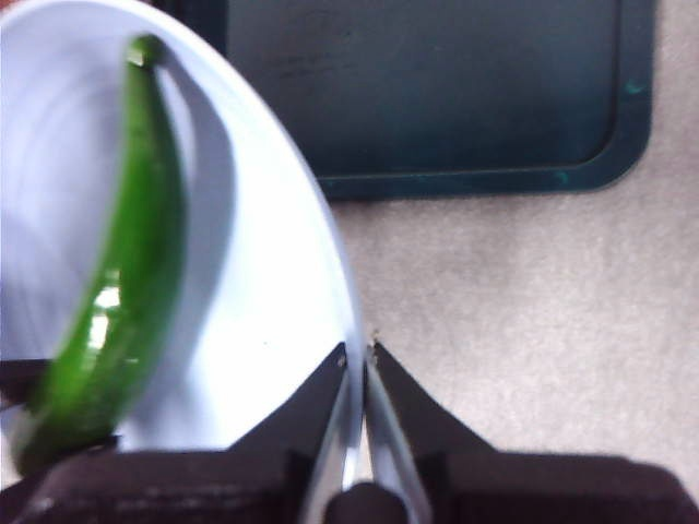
Is the gap between the camera and the pepper located at x=120, y=273 smaller than 9 in?

yes

How far away does the point at x=287, y=278 sit from the point where this was shot?

5.8 in

between the point at x=661, y=203 and the point at x=345, y=353 which is further from camera

the point at x=661, y=203

What's the distance from my viewpoint to the point at x=544, y=203?

8.3 in

Say how far the point at x=345, y=353 is from the pepper located at x=120, y=273.

3.1 in

distance camera the point at x=127, y=168

5.9 in

The point at x=371, y=402 closer than 10 in to the lens?

yes

